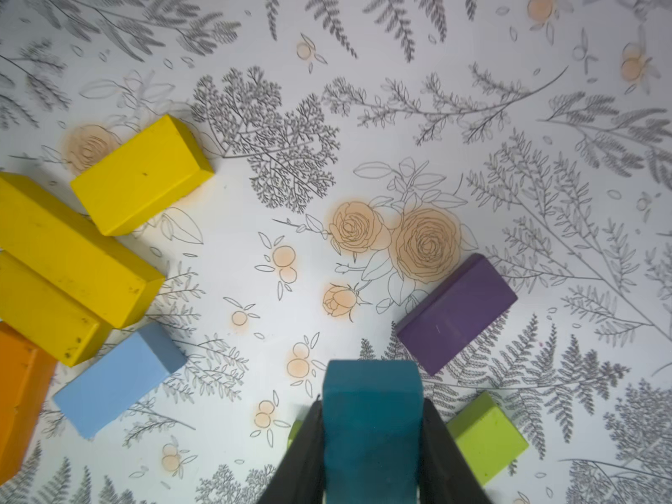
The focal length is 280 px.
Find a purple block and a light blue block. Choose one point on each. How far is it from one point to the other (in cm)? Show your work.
Purple block: at (455, 312), depth ≈ 14.7 cm
Light blue block: at (119, 379), depth ≈ 14.9 cm
Gap across the image ≈ 18.0 cm
Depth gap = 14.9 - 14.7 = 0.2 cm
Distance = √(gap across the image² + depth gap²) = √(18.0² + 0.2²) = 18.0 cm
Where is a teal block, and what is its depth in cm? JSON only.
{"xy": [372, 431], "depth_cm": 8.1}
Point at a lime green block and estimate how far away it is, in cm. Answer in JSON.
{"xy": [486, 438], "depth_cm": 15.2}
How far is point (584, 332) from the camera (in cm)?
16.2
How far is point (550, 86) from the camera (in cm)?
15.0
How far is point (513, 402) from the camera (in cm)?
16.5
